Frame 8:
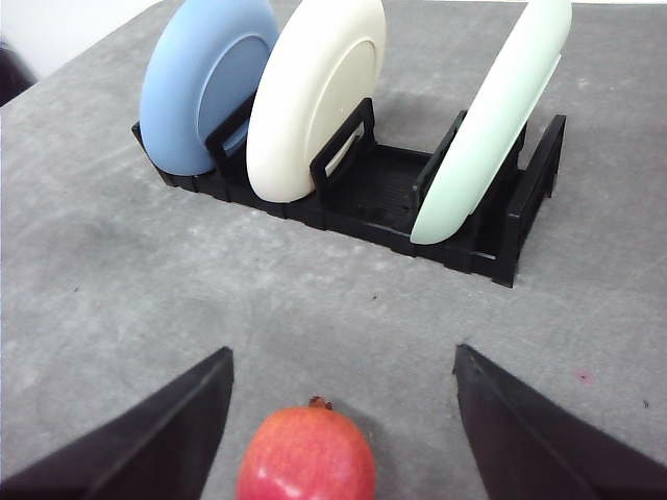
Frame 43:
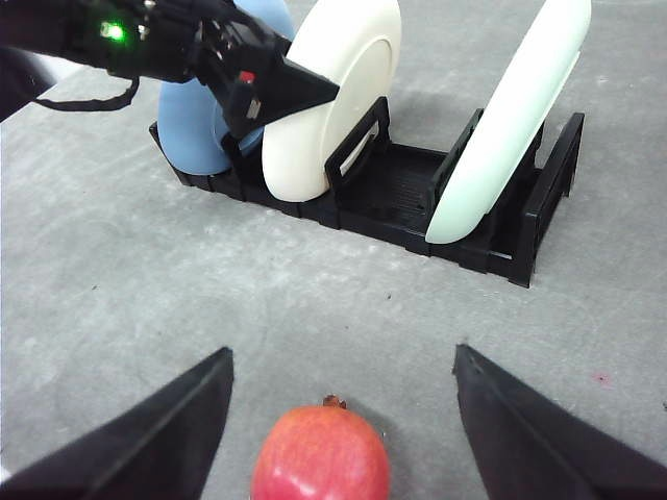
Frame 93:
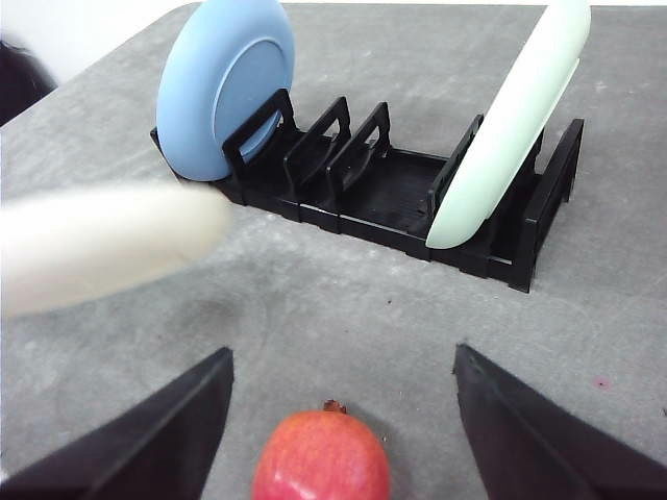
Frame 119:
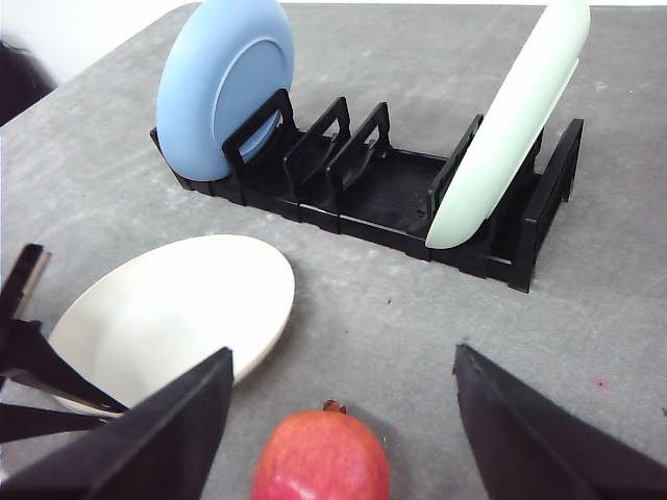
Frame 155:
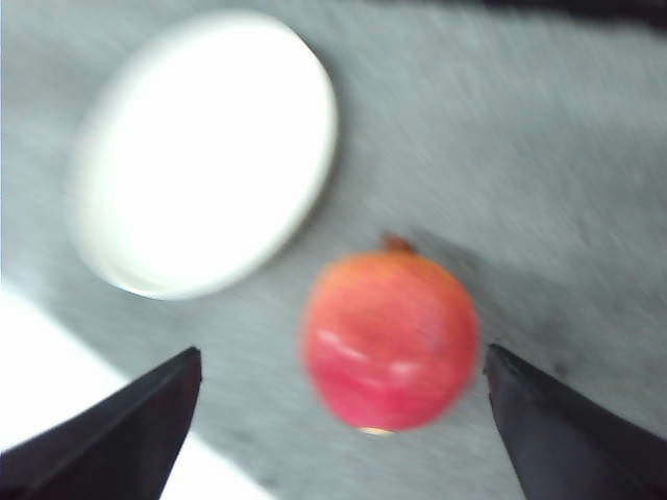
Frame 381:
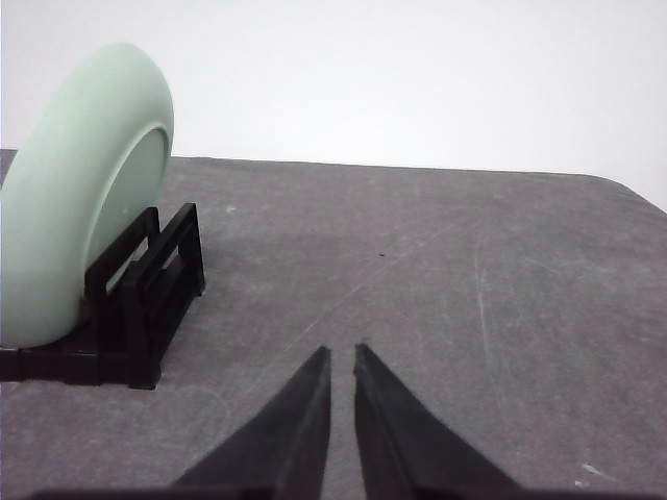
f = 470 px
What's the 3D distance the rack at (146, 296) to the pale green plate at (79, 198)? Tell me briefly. Around 2.8 in, point to point.
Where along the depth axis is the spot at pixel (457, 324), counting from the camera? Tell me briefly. Looks like 14.4 in.
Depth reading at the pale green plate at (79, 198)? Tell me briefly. 9.0 in.
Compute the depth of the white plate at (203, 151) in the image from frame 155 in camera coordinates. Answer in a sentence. I'd say 13.3 in.
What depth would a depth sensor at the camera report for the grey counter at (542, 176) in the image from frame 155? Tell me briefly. Depth: 9.5 in.
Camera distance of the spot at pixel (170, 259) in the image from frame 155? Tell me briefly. Around 12.6 in.
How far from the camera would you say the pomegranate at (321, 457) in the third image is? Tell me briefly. Roughly 9.6 in from the viewpoint.
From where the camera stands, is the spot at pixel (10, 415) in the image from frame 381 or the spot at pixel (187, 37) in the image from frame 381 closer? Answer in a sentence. I'd say the spot at pixel (10, 415) in the image from frame 381.
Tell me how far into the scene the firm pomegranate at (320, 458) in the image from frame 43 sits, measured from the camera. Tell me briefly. Roughly 9.5 in from the viewpoint.
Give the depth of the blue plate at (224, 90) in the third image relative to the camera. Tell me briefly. Somewhere near 16.4 in.
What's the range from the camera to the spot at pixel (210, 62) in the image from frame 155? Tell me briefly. Somewhere near 14.1 in.
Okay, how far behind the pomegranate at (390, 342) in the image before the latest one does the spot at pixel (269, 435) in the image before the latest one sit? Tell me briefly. Roughly 3.4 in.
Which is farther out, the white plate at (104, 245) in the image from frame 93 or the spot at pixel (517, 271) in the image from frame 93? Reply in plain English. Probably the spot at pixel (517, 271) in the image from frame 93.
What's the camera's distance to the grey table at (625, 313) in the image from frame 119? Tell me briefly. Estimated at 13.1 in.
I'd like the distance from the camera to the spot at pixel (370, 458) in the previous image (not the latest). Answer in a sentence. The depth is 9.4 in.
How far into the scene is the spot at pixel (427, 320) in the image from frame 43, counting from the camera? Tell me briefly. Estimated at 14.2 in.
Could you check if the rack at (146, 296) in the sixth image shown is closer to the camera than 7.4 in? No
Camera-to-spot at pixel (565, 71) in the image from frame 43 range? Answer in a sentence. The depth is 10.6 in.
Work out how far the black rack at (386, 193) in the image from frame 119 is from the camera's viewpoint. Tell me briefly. Somewhere near 18.1 in.
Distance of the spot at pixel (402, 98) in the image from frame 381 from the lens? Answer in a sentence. The spot at pixel (402, 98) in the image from frame 381 sits about 26.5 in away.
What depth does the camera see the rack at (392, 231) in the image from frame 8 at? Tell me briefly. Close to 15.7 in.
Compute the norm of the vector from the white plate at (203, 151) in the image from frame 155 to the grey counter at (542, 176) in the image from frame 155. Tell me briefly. About 8.9 in apart.
